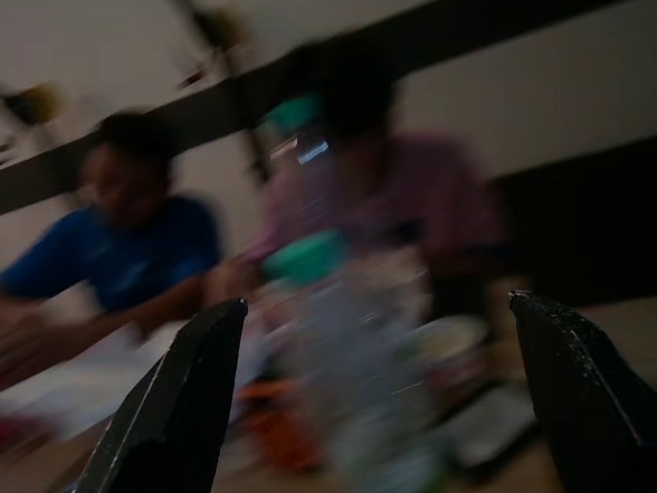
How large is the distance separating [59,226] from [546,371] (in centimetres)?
111.5

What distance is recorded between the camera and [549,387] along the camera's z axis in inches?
3.55

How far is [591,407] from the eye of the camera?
0.242 feet

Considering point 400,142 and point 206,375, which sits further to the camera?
point 400,142

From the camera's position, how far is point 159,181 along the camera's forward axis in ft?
3.07

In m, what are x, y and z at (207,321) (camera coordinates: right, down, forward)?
(-0.025, 0.015, 0.092)

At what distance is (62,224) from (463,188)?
0.86m

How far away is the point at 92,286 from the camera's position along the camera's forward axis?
39.54 inches

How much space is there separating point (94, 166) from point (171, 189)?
15.4cm

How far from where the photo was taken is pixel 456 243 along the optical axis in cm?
85.2

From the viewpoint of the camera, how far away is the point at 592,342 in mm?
80

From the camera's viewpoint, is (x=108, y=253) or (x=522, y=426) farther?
(x=108, y=253)

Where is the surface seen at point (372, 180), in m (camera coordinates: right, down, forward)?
(0.082, -0.120, 0.826)

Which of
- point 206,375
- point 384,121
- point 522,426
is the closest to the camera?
point 206,375

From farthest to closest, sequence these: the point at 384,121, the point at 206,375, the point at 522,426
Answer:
the point at 384,121 > the point at 522,426 > the point at 206,375

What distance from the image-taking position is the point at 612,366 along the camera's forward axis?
75 millimetres

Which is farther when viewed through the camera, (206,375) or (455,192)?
(455,192)

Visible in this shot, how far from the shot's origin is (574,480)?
0.260 feet

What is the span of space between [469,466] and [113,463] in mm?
276

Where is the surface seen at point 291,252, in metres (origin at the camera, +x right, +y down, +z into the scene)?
(-0.018, 0.003, 0.221)

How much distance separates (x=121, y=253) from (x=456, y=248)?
698 mm

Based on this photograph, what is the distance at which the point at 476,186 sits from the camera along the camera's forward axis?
85.3cm

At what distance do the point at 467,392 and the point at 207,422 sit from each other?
1.012 ft
